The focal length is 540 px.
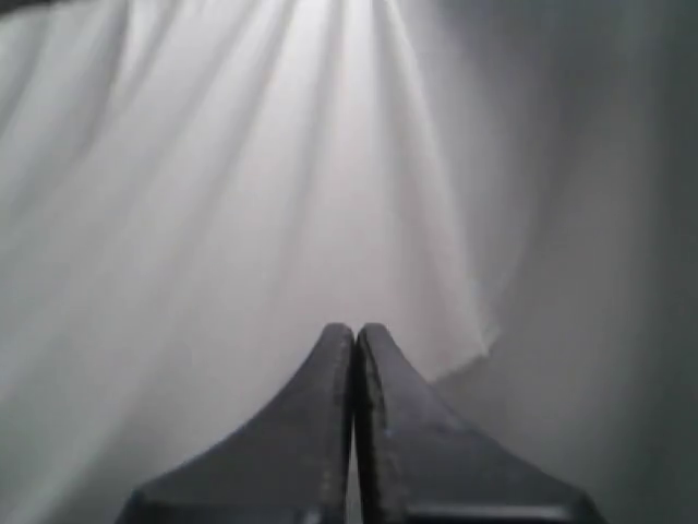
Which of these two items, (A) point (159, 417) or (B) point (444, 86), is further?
(A) point (159, 417)

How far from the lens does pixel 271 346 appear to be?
0.871 m

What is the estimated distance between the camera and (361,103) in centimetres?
80.8

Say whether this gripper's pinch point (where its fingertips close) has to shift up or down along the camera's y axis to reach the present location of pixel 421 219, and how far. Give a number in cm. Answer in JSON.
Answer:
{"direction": "up", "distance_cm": 6.5}

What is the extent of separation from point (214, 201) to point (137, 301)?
0.689ft

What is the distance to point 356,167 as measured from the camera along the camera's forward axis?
81.8 cm

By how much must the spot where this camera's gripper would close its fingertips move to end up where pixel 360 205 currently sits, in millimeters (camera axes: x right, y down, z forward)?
(18, -87, 703)

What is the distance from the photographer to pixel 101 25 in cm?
86.1

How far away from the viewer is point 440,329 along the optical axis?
83.4 cm

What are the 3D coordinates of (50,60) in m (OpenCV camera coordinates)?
(-0.473, -0.287, 0.864)

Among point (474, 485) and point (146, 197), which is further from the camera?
point (146, 197)

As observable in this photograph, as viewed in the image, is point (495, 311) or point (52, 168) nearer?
point (495, 311)

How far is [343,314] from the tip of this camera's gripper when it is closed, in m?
0.736

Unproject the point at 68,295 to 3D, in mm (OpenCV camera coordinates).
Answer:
(-460, 90, 891)

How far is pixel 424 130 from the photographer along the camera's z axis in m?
0.797

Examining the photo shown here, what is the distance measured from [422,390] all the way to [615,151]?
0.777 meters

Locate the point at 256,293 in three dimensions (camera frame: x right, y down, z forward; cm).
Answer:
(-14.6, 8.4, 86.1)

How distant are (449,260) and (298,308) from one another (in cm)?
25.0

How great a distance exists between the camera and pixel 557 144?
0.769m

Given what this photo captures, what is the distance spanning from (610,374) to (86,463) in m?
0.852

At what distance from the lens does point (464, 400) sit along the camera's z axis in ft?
2.780

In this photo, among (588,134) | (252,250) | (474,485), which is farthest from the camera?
(252,250)

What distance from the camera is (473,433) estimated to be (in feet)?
0.235

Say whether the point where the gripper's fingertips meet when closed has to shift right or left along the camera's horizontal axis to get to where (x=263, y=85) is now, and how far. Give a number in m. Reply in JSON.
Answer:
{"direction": "left", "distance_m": 0.130}

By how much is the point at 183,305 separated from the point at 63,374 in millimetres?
238

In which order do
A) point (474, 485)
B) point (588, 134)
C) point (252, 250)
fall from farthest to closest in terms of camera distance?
point (252, 250) > point (588, 134) > point (474, 485)

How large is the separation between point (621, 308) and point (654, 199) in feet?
0.532
